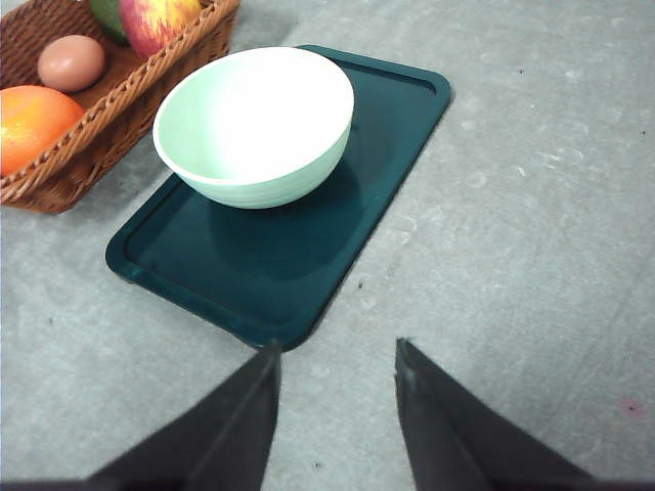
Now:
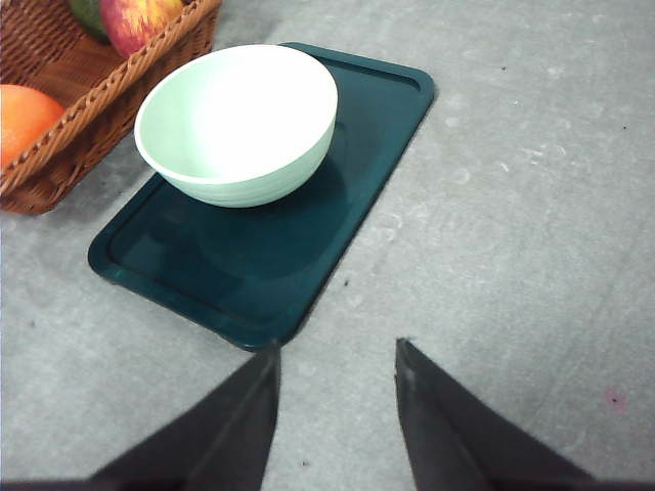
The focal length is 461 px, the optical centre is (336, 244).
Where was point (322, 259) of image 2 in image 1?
[337, 261]
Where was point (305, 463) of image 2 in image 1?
[318, 465]
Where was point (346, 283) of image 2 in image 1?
[360, 286]
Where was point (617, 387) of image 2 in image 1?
[634, 395]
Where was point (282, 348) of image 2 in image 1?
[295, 349]
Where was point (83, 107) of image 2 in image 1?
[103, 108]
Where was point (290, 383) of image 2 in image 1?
[303, 384]
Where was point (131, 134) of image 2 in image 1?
[149, 135]
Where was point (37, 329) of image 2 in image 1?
[55, 327]
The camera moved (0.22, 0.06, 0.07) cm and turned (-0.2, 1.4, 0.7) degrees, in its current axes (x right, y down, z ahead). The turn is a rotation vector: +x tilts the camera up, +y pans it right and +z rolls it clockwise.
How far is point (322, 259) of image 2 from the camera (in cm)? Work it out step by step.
Match in image 1: (337, 261)
Lens distortion: small
Corrected for the turn = (337, 261) rotated by (0.2, -1.4, -0.7) degrees = (326, 259)
Parallax in x = 326 - 322 = 4 px, too small to triangulate
Estimated depth ~ 29.9 cm
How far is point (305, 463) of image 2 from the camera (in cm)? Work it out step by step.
Match in image 1: (318, 465)
Lens distortion: small
Corrected for the turn = (318, 465) rotated by (0.2, -1.4, -0.7) degrees = (309, 464)
Parallax in x = 309 - 305 = 4 px, too small to triangulate
Estimated depth ~ 24.1 cm
